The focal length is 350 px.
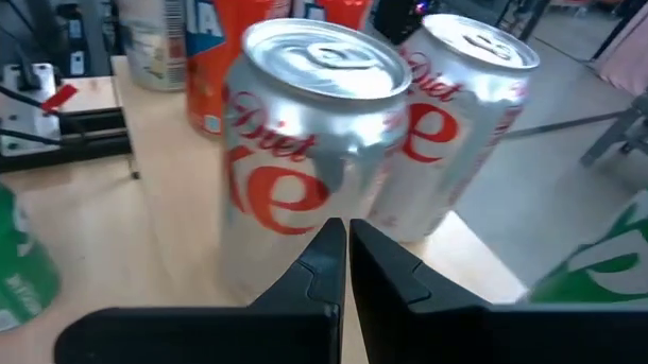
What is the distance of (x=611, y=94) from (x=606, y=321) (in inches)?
181.66

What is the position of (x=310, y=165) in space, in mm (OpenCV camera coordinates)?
(-4, -6, 112)

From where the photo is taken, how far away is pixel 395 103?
0.368 feet

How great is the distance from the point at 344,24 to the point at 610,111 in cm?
398.0

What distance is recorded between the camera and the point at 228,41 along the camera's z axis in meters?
0.199

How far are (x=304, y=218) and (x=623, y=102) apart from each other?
4.512 m

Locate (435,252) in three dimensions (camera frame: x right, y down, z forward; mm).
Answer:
(71, 45, 221)

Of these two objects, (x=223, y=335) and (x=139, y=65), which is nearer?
(x=223, y=335)

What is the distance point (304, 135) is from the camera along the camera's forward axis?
0.106 metres

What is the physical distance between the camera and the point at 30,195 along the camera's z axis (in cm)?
35.0

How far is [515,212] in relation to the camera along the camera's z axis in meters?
1.858

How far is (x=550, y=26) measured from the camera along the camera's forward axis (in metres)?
4.742

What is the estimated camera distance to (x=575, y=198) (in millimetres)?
2057

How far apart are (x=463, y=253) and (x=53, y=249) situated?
0.354m

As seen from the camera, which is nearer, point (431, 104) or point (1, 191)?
point (431, 104)

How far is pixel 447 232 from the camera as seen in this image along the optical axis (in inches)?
9.27

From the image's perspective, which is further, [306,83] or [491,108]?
[491,108]
